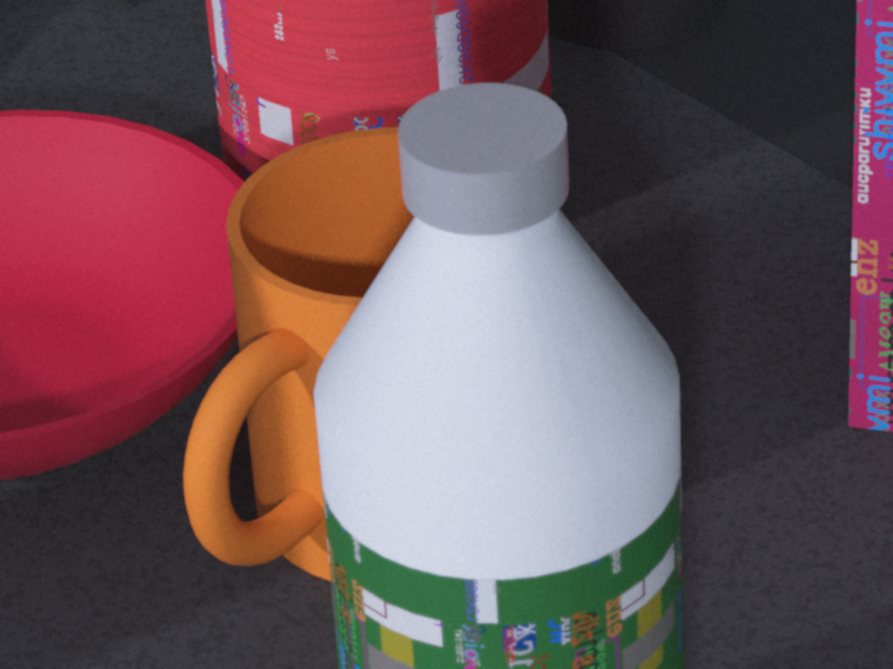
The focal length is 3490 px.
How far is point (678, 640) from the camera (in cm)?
67.7
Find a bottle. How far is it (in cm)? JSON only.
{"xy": [500, 422], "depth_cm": 62.3}
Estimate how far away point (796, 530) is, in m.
0.819
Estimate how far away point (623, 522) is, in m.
0.638
